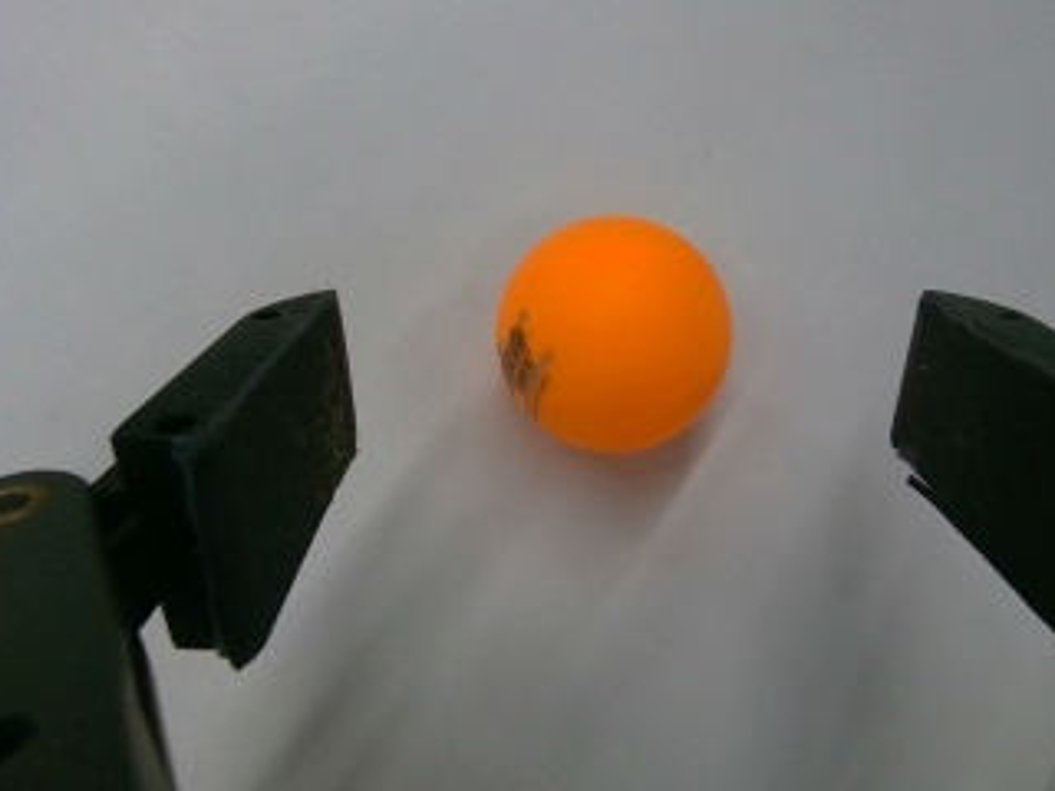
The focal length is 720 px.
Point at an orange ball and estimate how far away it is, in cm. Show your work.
Pixel: (614, 334)
Edge pixels: (613, 215), (613, 453)
Apparent span = 453 - 215 = 238 px
Physical span ~ 3.8 cm
Depth = focal length * physical span / apparent span = 720 * 3.8 / 238 = 11.5 cm
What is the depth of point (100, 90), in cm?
15.4
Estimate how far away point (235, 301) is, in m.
0.139
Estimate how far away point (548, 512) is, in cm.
13.0
